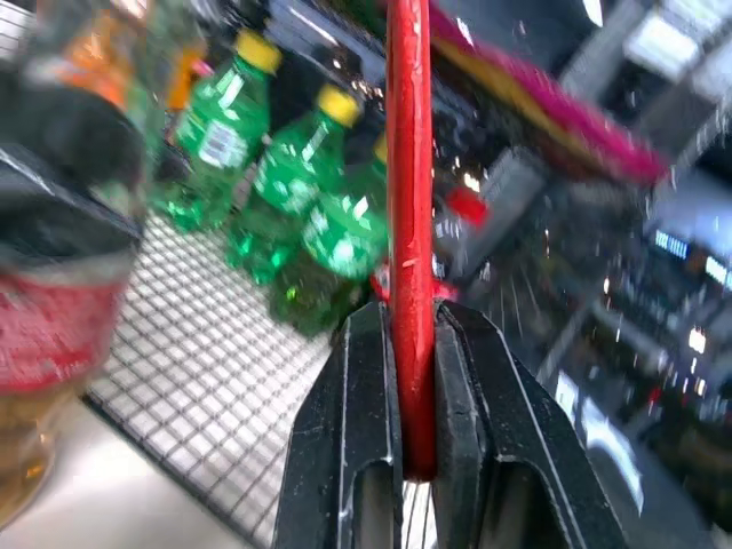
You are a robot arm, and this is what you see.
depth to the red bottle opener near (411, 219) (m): 0.073
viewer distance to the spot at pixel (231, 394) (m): 0.256
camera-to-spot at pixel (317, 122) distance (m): 0.326
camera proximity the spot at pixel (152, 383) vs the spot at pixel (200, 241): spot at pixel (152, 383)
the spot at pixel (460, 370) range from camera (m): 0.070
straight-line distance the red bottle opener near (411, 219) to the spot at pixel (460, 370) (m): 0.025
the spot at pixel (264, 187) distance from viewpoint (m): 0.330
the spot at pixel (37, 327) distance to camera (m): 0.104
